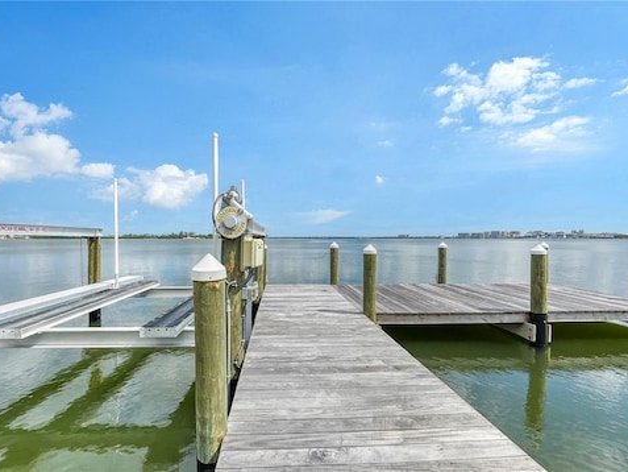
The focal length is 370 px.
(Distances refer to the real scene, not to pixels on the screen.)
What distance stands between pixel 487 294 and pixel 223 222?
7883 millimetres

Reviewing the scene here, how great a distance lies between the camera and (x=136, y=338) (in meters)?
4.66

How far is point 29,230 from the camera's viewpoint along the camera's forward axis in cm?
605

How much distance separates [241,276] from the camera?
4757mm

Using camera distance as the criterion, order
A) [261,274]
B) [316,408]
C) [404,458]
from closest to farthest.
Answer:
[404,458], [316,408], [261,274]

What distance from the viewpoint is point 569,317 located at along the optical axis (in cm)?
757

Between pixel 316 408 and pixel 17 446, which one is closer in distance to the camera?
pixel 316 408

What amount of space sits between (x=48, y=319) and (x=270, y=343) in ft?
9.70

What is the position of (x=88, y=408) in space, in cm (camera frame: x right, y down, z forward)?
(-337, 258, 535)

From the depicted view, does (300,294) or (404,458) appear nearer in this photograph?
(404,458)

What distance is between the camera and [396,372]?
4.03 m

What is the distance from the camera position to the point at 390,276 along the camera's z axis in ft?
72.1

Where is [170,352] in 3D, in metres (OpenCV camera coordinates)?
(-3.12, 2.53, 7.80)

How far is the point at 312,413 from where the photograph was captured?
3095 mm

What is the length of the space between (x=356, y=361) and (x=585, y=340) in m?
6.85

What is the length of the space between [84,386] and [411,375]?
18.0 ft

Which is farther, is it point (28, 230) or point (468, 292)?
point (468, 292)

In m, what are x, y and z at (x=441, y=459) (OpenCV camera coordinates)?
(0.86, 1.52, 2.52)

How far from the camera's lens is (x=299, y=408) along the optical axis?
318 cm

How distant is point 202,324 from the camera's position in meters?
2.71

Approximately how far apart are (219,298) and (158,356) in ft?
19.2

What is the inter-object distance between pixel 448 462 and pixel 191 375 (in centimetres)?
523

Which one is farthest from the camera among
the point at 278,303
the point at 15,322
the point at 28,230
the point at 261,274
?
the point at 261,274
